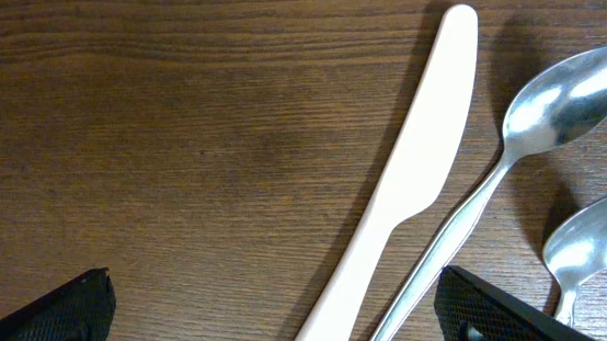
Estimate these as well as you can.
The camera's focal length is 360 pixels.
[request] my fingertips and the spoon handle at <455, 231>, less than 100mm apart? Answer yes or no.
[reply] Yes
